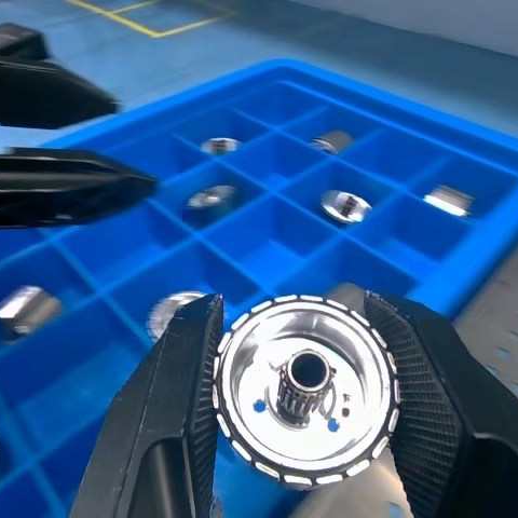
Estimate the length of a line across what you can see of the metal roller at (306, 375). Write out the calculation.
True size ≈ 3.8 cm
Opposite edges: (306, 297), (306, 488)
Size in pixels = 488 − 297 = 191 px
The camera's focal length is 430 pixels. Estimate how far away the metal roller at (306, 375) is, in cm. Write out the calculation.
Distance from the camera = focal length × true size / size in pixels = 430 × 3.8 / 191 = 8.6 cm
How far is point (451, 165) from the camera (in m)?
0.298
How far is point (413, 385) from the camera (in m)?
0.078
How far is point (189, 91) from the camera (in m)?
0.324
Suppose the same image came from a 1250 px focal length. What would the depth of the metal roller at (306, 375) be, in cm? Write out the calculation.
Distance from the camera = focal length × true size / size in pixels = 1250 × 3.8 / 191 = 24.9 cm
